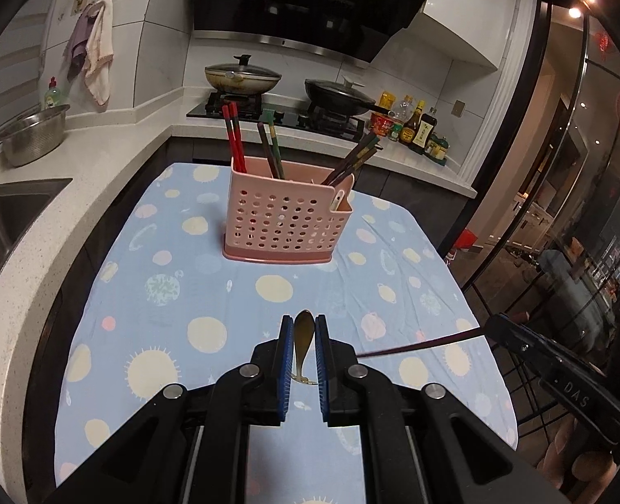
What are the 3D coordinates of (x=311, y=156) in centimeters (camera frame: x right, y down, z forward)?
(0.6, -32.3, 80.6)

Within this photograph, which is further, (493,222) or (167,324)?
(493,222)

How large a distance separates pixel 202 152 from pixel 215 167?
252 millimetres

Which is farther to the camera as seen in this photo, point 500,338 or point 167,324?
point 167,324

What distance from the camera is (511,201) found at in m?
1.949

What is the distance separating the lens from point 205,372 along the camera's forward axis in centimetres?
23.9

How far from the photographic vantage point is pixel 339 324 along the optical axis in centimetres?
34.2

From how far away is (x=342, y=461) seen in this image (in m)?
0.200

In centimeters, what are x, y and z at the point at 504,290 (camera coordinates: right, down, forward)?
(213.7, 41.0, 213.1)

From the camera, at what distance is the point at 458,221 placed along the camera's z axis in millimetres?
1155

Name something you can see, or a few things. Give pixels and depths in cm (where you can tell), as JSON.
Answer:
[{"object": "sink", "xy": [4, 224]}, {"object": "small golden spoon", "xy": [303, 343]}, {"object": "steel bowl", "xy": [33, 132]}, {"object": "blue spotted tablecloth", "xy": [205, 285], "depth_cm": 32.4}, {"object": "pink perforated utensil basket", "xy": [286, 220], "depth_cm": 34.7}, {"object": "chopstick", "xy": [417, 347]}]

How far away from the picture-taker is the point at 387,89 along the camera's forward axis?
116.6cm

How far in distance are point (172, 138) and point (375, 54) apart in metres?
1.014

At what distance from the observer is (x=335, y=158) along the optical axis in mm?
829

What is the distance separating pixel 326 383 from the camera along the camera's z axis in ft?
0.244

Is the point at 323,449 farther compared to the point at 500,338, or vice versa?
the point at 323,449

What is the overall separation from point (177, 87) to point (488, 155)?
1552 millimetres

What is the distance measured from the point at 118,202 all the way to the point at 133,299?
0.253m
